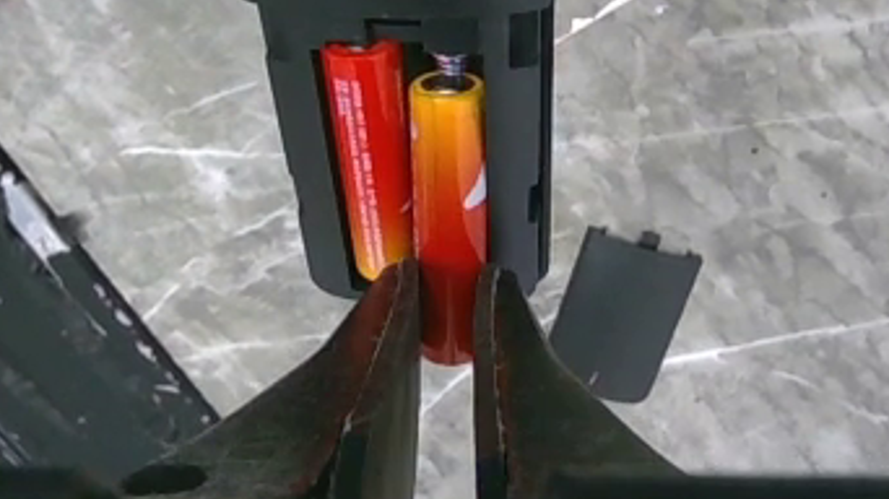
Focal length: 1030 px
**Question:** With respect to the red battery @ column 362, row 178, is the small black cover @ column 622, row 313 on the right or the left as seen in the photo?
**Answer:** right

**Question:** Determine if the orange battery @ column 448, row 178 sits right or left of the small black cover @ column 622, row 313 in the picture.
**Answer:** left

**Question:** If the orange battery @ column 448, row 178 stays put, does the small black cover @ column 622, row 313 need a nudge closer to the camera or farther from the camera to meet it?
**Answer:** closer

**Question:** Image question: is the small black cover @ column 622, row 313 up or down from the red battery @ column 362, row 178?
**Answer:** down

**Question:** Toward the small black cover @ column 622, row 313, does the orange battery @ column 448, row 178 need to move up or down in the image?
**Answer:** down

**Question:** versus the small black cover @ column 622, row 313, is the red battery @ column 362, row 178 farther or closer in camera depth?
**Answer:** closer

